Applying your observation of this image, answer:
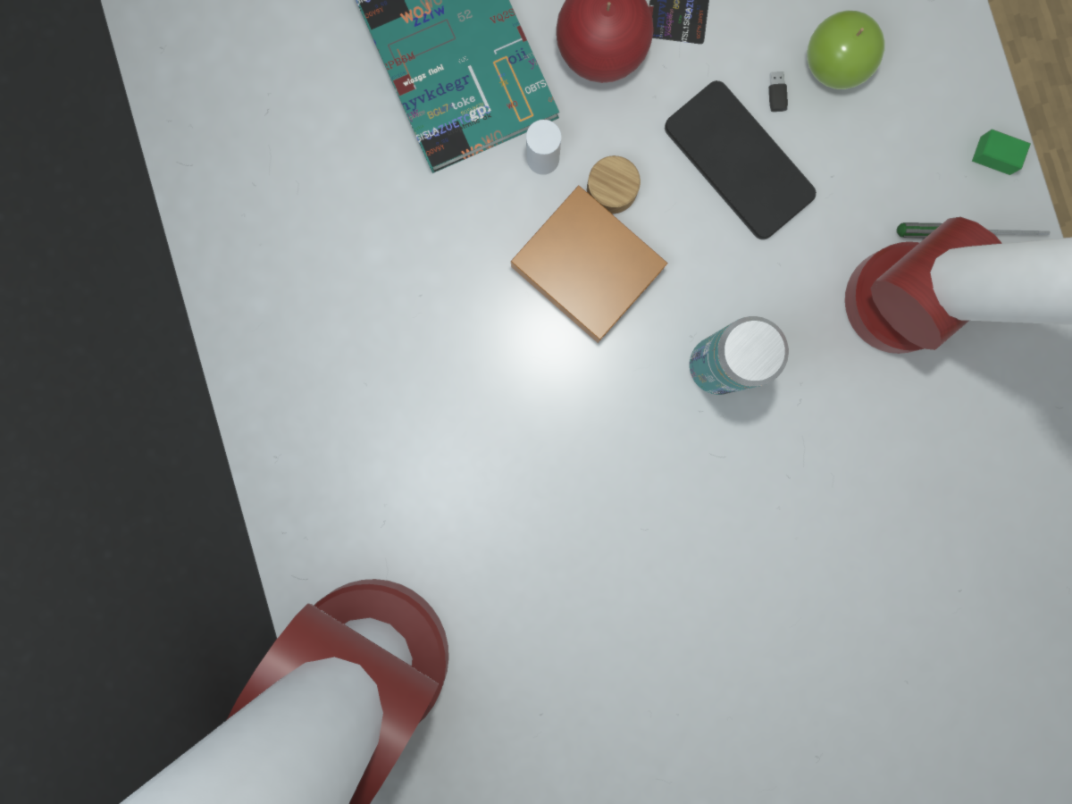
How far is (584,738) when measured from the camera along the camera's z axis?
780 mm

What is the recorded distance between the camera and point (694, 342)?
2.606ft

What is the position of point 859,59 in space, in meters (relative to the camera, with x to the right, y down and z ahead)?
(0.274, -0.290, 0.749)

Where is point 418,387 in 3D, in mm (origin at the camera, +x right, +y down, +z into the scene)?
(-105, -13, 793)

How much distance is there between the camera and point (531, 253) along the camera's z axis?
30.29 inches

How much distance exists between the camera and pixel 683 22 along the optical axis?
805 millimetres

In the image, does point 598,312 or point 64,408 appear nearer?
point 64,408

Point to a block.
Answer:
[1000, 152]

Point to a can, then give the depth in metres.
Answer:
(740, 356), 0.659 metres

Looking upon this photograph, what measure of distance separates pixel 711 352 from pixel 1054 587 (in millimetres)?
394

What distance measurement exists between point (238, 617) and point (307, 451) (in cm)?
15.5

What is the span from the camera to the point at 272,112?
31.61 inches

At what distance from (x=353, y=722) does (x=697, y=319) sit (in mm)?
464

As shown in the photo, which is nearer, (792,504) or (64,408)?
(64,408)

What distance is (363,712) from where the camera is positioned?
0.529 m

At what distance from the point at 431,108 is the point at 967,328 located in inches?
20.41

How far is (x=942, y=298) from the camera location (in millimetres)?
664

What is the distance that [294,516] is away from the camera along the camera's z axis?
78.8 centimetres
